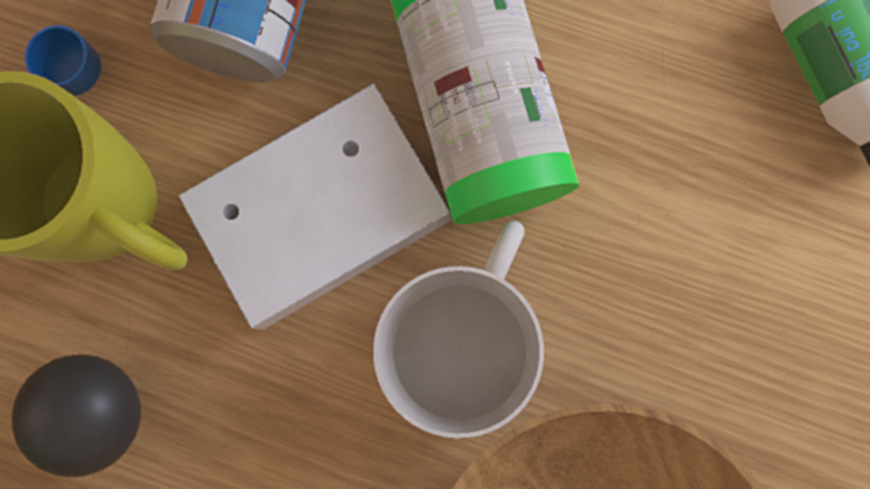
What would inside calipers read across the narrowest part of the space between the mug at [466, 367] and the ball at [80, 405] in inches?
around 4.6 inches
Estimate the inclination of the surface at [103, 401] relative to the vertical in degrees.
around 41°
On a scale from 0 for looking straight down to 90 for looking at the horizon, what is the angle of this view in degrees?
around 7°
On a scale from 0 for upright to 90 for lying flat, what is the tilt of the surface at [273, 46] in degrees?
around 24°
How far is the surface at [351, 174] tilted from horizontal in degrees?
around 0°
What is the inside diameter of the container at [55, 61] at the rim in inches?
around 1.1 inches
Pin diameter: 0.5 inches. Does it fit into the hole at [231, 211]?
no
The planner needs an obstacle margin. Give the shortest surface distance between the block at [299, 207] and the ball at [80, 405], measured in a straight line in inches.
around 2.4 inches
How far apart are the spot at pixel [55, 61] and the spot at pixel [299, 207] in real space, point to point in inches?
around 6.2 inches
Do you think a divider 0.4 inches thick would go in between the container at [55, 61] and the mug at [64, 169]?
yes
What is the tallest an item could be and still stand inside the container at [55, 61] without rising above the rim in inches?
around 0.6 inches
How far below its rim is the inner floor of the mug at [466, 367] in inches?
around 2.3 inches
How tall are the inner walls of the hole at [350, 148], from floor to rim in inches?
around 0.4 inches
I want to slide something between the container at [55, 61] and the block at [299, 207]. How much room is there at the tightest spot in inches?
around 3.3 inches
